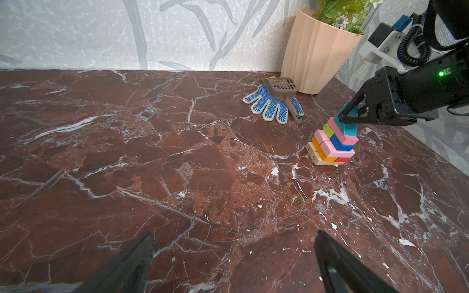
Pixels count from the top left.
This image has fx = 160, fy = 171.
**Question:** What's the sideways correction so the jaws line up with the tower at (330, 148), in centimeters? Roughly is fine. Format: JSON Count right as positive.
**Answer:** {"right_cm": 20}

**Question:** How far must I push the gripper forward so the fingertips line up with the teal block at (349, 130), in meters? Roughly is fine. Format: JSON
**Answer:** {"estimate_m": 0.23}

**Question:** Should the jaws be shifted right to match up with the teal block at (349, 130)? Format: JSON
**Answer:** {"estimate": true}

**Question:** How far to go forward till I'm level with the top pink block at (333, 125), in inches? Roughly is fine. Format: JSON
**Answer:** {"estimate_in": 10}

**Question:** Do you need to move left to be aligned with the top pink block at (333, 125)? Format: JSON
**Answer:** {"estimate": false}

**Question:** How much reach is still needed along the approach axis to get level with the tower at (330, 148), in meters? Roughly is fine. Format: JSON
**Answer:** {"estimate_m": 0.23}

